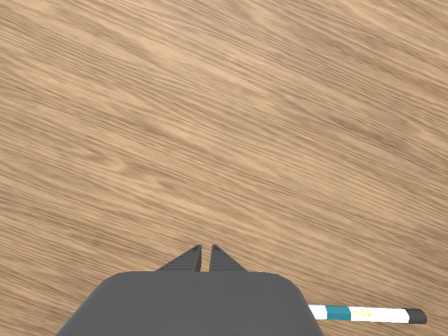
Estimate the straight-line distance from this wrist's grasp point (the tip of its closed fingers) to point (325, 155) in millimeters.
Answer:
115

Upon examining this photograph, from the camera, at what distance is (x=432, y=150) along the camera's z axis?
17.4 centimetres

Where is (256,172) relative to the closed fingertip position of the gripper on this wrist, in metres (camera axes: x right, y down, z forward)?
(0.037, -0.060, 0.003)

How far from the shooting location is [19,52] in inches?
6.26

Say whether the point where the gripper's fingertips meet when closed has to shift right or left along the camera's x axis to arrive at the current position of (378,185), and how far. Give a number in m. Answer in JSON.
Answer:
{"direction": "right", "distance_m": 0.131}

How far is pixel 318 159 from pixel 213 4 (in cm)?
13.4

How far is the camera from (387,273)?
0.601ft

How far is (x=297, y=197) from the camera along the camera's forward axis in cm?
17.5

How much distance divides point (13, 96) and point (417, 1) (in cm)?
29.5

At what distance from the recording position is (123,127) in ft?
0.545

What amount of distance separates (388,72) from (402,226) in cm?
11.7

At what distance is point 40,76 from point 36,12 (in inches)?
1.66

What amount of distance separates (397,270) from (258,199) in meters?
0.127

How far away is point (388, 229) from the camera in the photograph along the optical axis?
0.179 metres

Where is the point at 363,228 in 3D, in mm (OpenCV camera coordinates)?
(109, 47, 179)

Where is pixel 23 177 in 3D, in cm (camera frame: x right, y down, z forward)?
(-14.7, 0.7, 16.7)

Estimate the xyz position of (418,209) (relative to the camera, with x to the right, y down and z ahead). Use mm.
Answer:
(152, 32, 179)

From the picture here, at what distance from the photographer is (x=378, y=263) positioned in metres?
0.182

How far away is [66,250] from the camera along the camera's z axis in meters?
0.174

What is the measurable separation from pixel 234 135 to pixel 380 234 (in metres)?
0.138

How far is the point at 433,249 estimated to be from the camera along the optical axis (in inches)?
7.17
